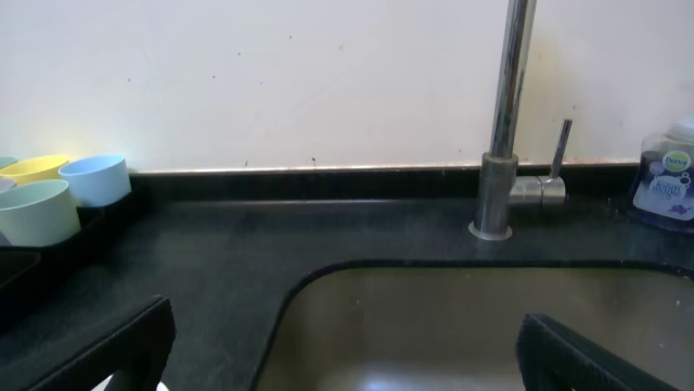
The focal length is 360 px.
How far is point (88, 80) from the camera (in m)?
0.478
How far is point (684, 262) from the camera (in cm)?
34.5
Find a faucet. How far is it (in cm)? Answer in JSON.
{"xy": [504, 120], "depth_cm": 36.8}
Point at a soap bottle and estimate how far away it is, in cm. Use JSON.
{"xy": [663, 173], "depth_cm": 39.4}
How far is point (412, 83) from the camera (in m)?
0.451
